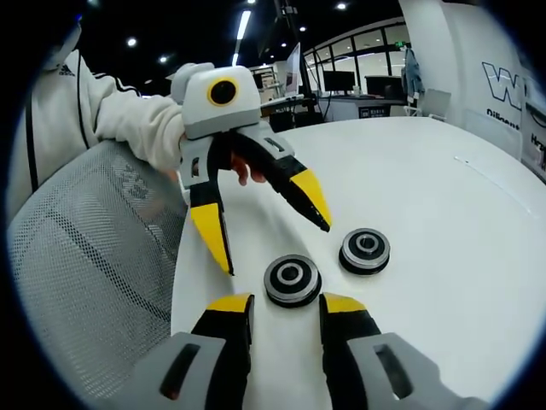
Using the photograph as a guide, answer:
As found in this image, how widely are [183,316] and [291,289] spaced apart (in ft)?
0.33

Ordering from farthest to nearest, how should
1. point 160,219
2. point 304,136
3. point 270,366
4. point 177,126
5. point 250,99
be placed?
1. point 304,136
2. point 160,219
3. point 177,126
4. point 250,99
5. point 270,366

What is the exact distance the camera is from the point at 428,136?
1.314 ft

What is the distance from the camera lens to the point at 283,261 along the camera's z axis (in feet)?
0.45

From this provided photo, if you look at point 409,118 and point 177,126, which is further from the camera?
point 409,118

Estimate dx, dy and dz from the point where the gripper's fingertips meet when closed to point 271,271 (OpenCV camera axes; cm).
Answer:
(-1.2, -1.5, 0.8)

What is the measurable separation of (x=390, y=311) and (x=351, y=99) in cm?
226.2

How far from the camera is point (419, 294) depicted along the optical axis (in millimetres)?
101

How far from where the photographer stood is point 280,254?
0.17 meters

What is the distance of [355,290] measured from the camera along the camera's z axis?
0.12 metres

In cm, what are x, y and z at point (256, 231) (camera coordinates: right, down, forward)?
(-2.8, 2.4, 20.0)

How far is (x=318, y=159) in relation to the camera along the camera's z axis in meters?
0.33

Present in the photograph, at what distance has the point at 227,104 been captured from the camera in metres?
0.14

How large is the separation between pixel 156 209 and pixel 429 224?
0.36 metres

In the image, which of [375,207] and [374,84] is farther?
[374,84]

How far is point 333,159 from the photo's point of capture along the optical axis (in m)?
0.32

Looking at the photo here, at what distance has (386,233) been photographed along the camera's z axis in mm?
160

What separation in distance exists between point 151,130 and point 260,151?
7.70 inches

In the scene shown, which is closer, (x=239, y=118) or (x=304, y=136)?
(x=239, y=118)

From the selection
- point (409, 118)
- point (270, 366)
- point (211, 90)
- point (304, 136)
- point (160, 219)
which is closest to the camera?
point (270, 366)

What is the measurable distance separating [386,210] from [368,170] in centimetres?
10.7

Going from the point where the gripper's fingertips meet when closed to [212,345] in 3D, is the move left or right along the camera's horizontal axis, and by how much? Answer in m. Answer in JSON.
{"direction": "left", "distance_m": 0.031}

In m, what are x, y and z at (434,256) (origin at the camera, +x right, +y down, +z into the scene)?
(0.144, 0.044, 0.121)

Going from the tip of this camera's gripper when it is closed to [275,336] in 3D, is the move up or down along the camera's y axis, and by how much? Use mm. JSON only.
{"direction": "down", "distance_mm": 27}

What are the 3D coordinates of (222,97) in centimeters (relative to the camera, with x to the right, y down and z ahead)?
(-5.1, -9.7, 12.8)

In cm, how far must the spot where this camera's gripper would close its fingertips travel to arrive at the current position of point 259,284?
3.0

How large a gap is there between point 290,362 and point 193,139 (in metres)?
0.20
